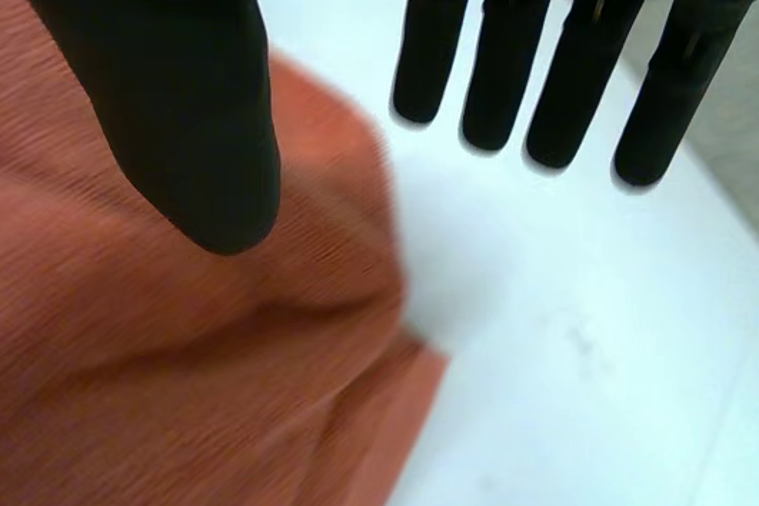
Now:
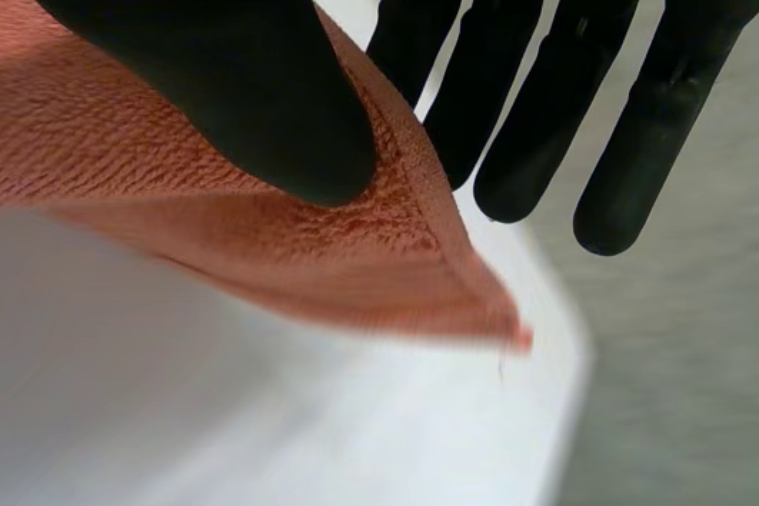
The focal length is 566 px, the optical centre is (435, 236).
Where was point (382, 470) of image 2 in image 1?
[685, 476]
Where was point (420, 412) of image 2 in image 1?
[704, 422]
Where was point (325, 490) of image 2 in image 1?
[646, 492]
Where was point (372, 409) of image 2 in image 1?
[666, 419]
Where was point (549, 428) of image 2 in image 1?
out of view
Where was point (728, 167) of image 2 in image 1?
out of view
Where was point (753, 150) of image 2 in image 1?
out of view
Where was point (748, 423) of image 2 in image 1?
out of view
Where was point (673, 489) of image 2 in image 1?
out of view
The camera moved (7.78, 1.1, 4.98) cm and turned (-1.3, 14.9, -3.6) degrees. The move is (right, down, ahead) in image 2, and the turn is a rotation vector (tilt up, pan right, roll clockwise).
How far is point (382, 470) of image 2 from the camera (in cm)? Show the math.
In image 1: (685, 476)
Lens distortion: small
With the camera's turn undone = (685, 476) rotated by (1.3, -14.9, 3.6) degrees = (509, 454)
Shift in x = 509 - 382 = 127 px
Pixels from centre = 509 - 435 = 74 px
Depth = (focal length * move right - pixels from centre * move ahead) / shift = (566 * 7.78 - 74 * 4.98) / 127 = (4403.48 - 368.52) / 127 = 4034.96 / 127 = 31.8 cm
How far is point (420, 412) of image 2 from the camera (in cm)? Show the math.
In image 1: (704, 422)
Lens distortion: small
With the camera's turn undone = (704, 422) rotated by (1.3, -14.9, 3.6) degrees = (529, 404)
Shift in x = 529 - 420 = 109 px
Pixels from centre = 529 - 435 = 94 px
Depth = (focal length * move right - pixels from centre * move ahead) / shift = (566 * 7.78 - 94 * 4.98) / 109 = (4403.48 - 468.12) / 109 = 3935.36 / 109 = 36.1 cm
